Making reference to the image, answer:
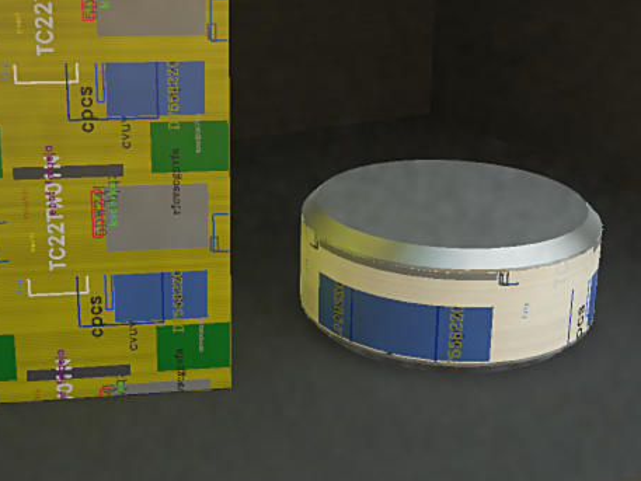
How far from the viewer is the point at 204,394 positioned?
0.29 meters

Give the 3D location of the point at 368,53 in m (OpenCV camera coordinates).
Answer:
(0.022, -0.087, 0.522)

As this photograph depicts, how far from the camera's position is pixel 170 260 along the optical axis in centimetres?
27.3

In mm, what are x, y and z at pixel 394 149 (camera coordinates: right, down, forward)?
(32, -40, 492)

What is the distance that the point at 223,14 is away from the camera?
0.25m

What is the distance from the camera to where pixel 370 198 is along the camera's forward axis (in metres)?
0.32

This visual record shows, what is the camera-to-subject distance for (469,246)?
0.29m

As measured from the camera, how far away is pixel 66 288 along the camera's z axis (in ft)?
0.89

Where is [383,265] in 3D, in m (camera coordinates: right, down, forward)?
(0.016, 0.006, 0.289)

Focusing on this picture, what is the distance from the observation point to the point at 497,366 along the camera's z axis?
296 millimetres

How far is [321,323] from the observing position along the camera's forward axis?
312 millimetres

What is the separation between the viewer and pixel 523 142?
19.44 inches
